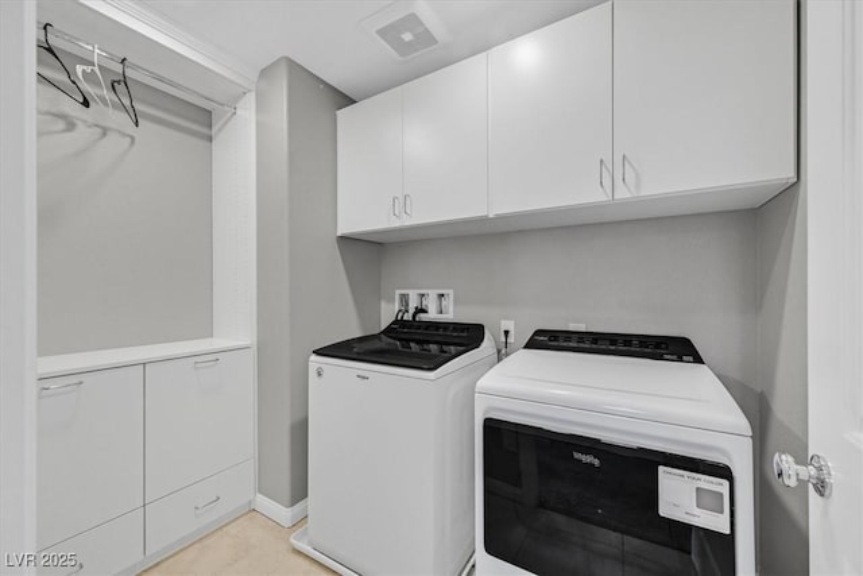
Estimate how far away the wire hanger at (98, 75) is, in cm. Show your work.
Edges: (94, 45), (109, 111)
Physical span ≈ 31.9 cm
Apparent span = √((109 - 94)² + (111 - 45)²) = 68 px
Focal length ≈ 350 px
Depth = focal length × physical span / apparent span = 350 × 31.9 / 68 = 164.2 cm
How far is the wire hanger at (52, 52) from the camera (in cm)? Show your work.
Edges: (43, 23), (86, 108)
Physical span ≈ 40.2 cm
Apparent span = √((86 - 43)² + (108 - 23)²) = 95 px
Depth = focal length × physical span / apparent span = 350 × 40.2 / 95 = 148.1 cm
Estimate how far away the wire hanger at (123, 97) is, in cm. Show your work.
Edges: (122, 57), (135, 128)
Physical span ≈ 35.7 cm
Apparent span = √((135 - 122)² + (128 - 57)²) = 72 px
Depth = focal length × physical span / apparent span = 350 × 35.7 / 72 = 173.5 cm
